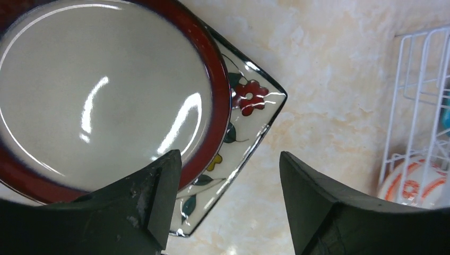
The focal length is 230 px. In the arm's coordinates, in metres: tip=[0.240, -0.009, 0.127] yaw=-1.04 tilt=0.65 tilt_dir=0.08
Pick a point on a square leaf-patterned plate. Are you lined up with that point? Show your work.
Square leaf-patterned plate: pixel (258, 94)
Spot straight below the gripper: (200, 121)
Gap right in the picture ≈ 0.065 m
Gap up in the picture ≈ 0.024 m
Picture right, in the arm's axes = (cos(yaw), sin(yaw)) = (cos(-1.04), sin(-1.04)) = (0.506, -0.862)
Picture up, in the arm's axes = (-sin(yaw), cos(yaw)) = (0.862, 0.506)
Move = gap right × picture right + gap up × picture up = 0.065 × (0.506, -0.862) + 0.024 × (0.862, 0.506) = (0.054, -0.044) m
Goal = tip + move = (0.240, -0.009) + (0.054, -0.044) = (0.294, -0.053) m
Length of the move = √(0.054² + (-0.044)²) = 0.070 m
Lined up (within 0.02 m)? 0.070 ≥ 0.02, so no
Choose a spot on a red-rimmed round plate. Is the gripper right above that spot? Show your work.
Red-rimmed round plate: pixel (114, 87)
Spot straight below the gripper: (200, 121)
Gap right in the picture ≈ -0.074 m
Gap up in the picture ≈ 0.038 m
Picture right, in the arm's axes = (cos(yaw), sin(yaw)) = (cos(-1.04), sin(-1.04)) = (0.506, -0.862)
Picture up, in the arm's axes = (-sin(yaw), cos(yaw)) = (0.862, 0.506)
Move = gap right × picture right + gap up × picture up = -0.074 × (0.506, -0.862) + 0.038 × (0.862, 0.506) = (-0.005, 0.083) m
Goal = tip + move = (0.240, -0.009) + (-0.005, 0.083) = (0.235, 0.074) m
Length of the move = √((-0.005)² + 0.083²) = 0.083 m
Lined up (within 0.02 m)? 0.083 ≥ 0.02, so no
